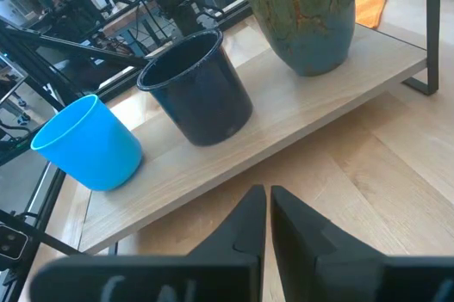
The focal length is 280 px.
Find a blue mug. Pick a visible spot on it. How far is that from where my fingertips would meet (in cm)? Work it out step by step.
Where the fingertips would meet: pixel (271, 203), depth ≈ 10.9 cm
Blue mug: pixel (84, 141), depth ≈ 28.1 cm
Ahead = object depth − fingertip depth = 28.1 − 10.9 = 17.2 cm
Right of the fingertips ≈ -17.1 cm
Down from the fingertips ≈ -3.2 cm
Distance = √(ahead² + right² + down²) = √(17.2² + (-17.1)² + (-3.2)²) = 24.5 cm
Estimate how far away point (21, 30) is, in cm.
60.0
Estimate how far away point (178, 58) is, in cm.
33.6
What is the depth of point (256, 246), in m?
0.06
